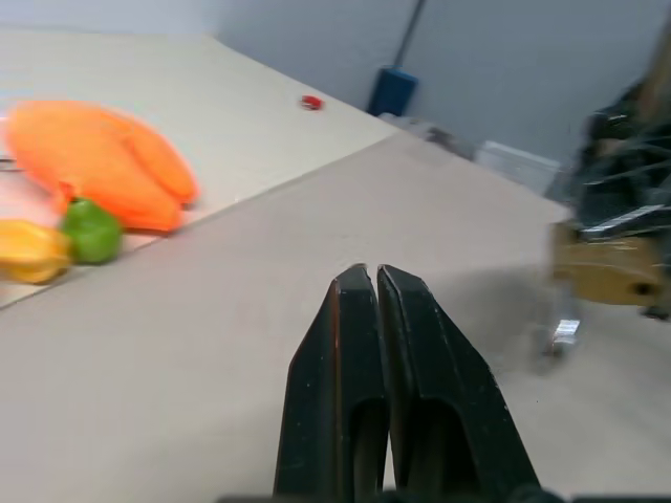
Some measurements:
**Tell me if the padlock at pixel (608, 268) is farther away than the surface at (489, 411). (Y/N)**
Y.

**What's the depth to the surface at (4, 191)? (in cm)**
23.7 cm.

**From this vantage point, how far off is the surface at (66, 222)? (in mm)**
208 mm.

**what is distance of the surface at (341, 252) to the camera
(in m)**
It's 0.308 m away.

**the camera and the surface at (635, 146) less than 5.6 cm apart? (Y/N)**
N.

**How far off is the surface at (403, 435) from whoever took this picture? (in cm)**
6.6 cm.

